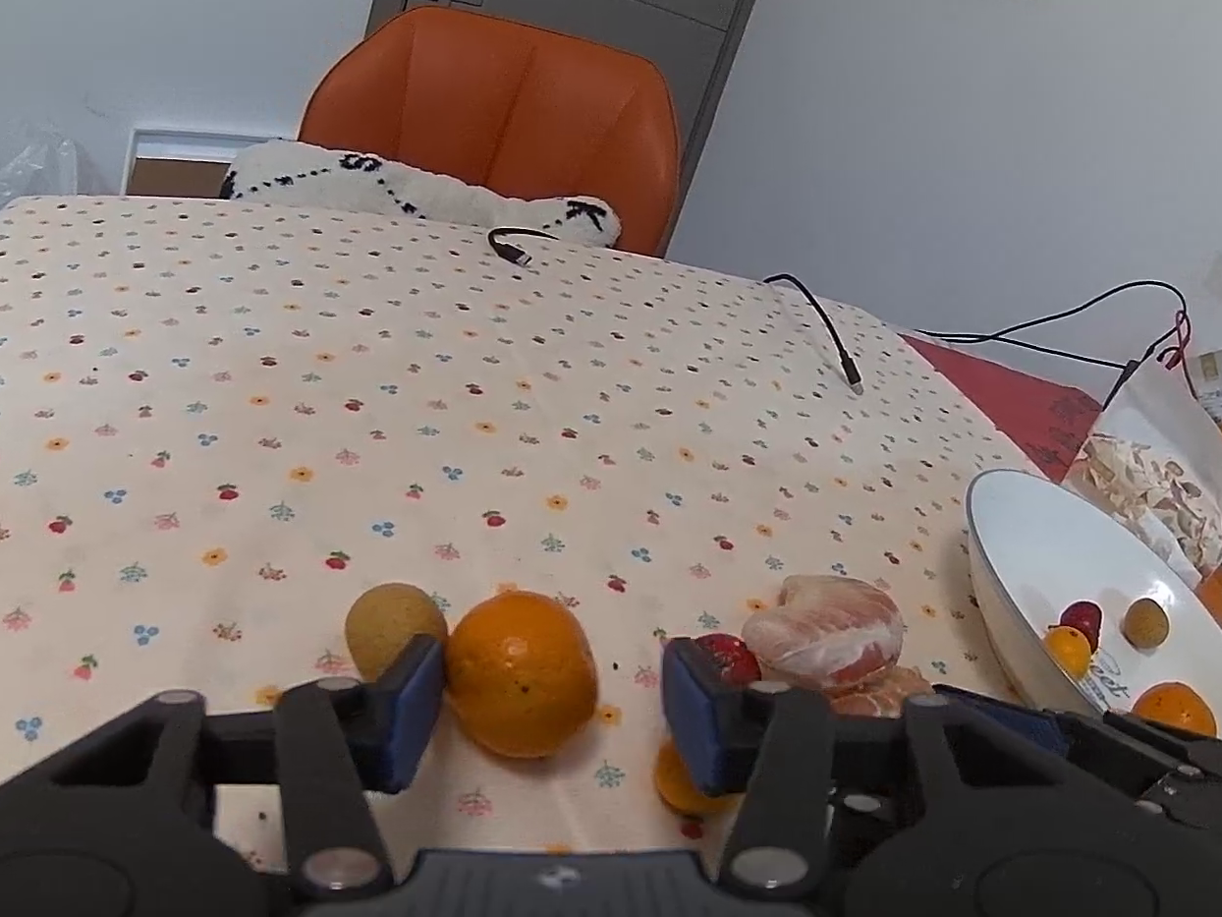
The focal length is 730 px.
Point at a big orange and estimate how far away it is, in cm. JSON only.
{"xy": [524, 675], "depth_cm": 15.6}
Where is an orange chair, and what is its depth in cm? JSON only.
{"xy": [497, 120], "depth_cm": 86.9}
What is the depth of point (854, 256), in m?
1.269
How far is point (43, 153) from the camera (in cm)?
109.1
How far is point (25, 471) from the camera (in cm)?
19.3
